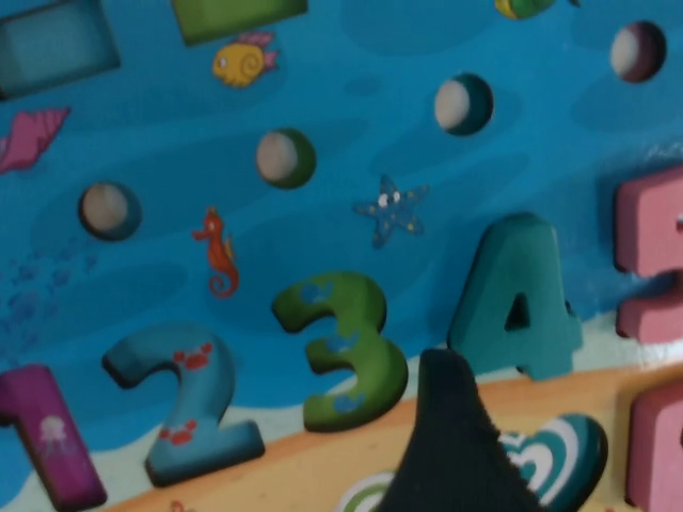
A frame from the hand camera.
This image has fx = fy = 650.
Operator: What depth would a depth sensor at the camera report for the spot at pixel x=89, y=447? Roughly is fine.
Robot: About 6 inches.
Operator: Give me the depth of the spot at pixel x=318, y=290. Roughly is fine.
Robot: The spot at pixel x=318, y=290 sits about 6 inches away.
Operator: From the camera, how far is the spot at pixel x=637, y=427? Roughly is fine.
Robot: The camera is 6 inches from the spot at pixel x=637, y=427.
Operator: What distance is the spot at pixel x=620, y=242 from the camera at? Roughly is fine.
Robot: It's roughly 6 inches from the lens.
